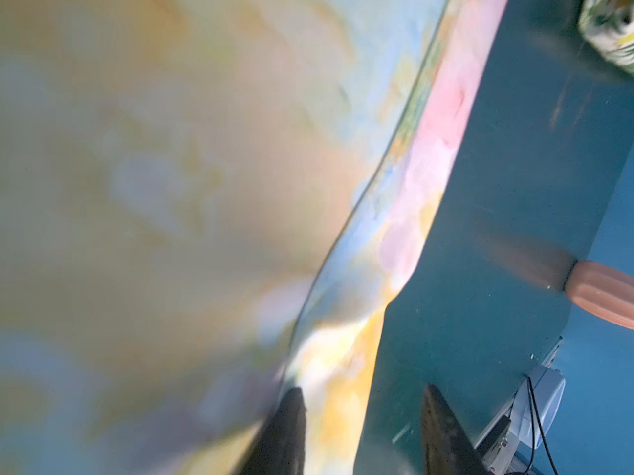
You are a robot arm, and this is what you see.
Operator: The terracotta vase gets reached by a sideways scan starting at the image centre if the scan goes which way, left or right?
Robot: Right
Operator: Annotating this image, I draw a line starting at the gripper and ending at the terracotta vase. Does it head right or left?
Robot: Right
